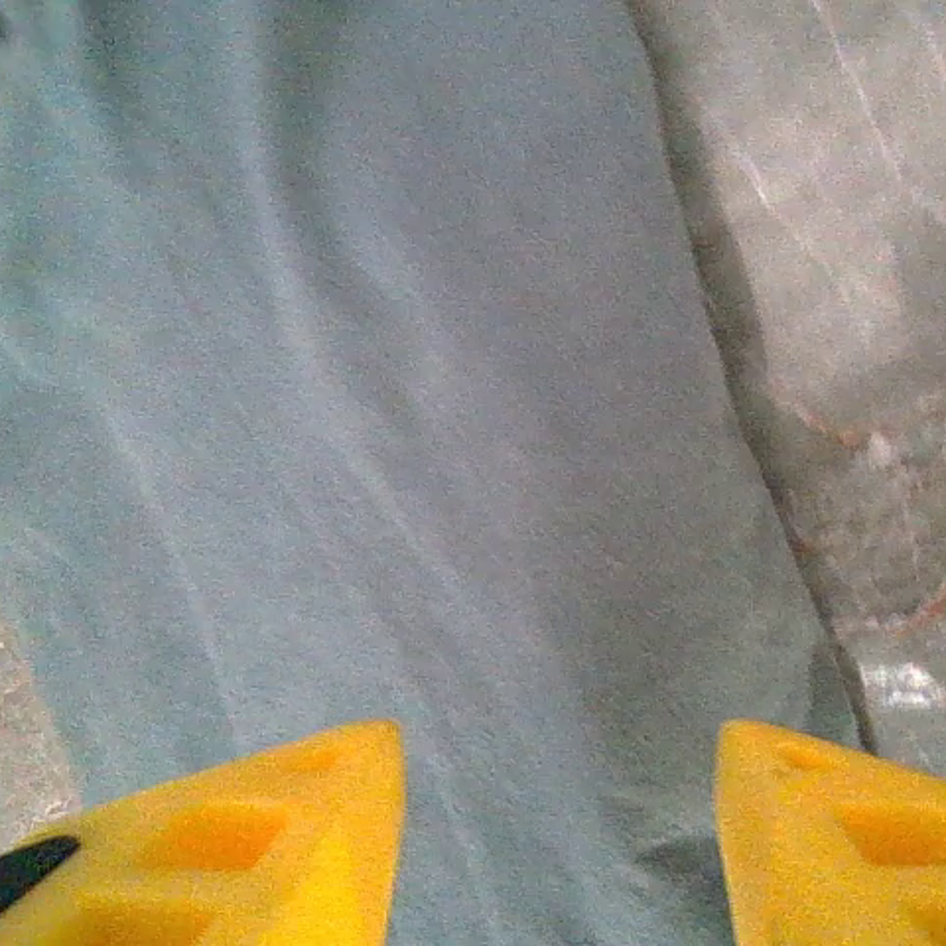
The cloth @ [337, 418] sits 4 inches from the gripper's fingertips.
